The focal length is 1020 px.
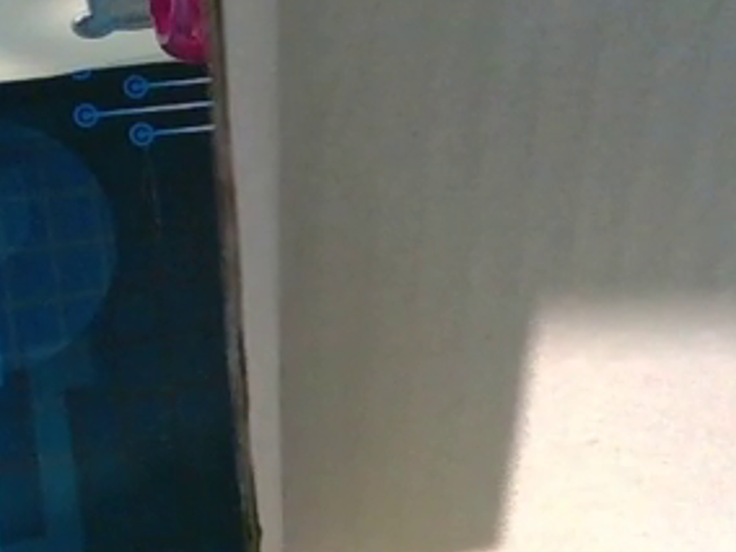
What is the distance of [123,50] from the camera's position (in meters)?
0.359

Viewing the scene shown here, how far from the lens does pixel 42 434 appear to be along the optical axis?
2.275 ft

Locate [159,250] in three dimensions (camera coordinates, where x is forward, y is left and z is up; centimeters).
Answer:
(73.2, 15.3, 1.9)

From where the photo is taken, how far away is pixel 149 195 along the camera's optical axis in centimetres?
73.4

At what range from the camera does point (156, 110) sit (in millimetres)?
743

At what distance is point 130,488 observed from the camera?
0.706 meters

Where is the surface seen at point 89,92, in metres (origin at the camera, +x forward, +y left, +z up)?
(0.731, 0.206, 0.136)

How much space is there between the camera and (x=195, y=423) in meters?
0.724

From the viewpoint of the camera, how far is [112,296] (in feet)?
2.357

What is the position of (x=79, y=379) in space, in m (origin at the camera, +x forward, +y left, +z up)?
(0.705, 0.205, -0.074)

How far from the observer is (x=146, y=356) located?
720 mm

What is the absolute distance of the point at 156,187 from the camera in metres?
0.736

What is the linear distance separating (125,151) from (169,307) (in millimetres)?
119
